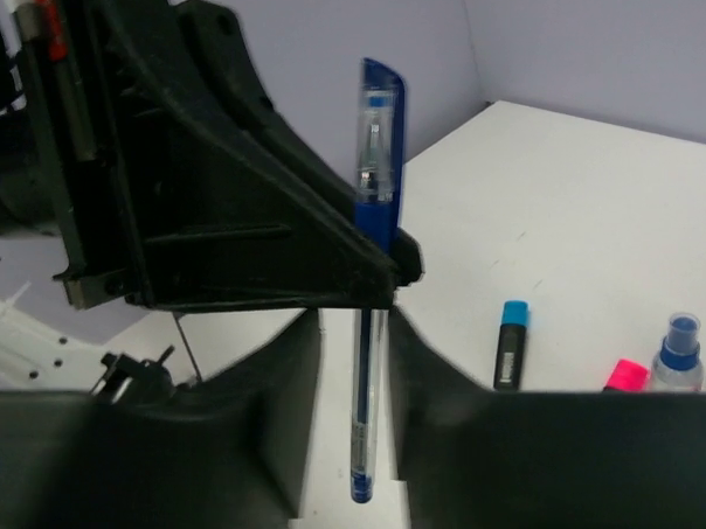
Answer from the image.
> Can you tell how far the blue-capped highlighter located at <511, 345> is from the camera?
45.6 centimetres or so.
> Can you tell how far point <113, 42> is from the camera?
13.1 centimetres or so.
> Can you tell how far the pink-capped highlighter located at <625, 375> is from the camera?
39.0 centimetres or so.
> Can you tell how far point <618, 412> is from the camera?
3.3 centimetres or so.
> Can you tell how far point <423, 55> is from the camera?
80.3 centimetres or so.
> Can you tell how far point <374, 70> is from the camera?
12.0 centimetres or so.
